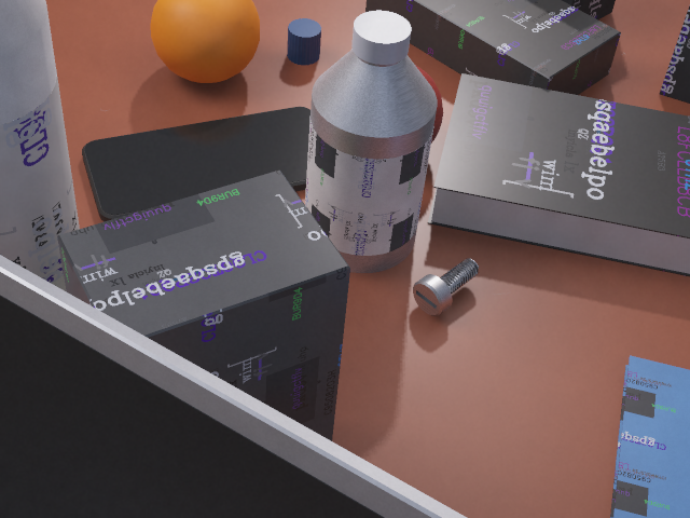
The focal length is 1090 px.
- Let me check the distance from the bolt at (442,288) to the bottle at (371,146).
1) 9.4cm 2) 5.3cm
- 1)
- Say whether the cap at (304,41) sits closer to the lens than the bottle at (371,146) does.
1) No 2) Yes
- 1)
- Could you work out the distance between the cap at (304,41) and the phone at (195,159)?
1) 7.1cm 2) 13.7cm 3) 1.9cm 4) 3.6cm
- 2)
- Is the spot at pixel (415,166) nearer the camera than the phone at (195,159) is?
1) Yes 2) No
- 1)
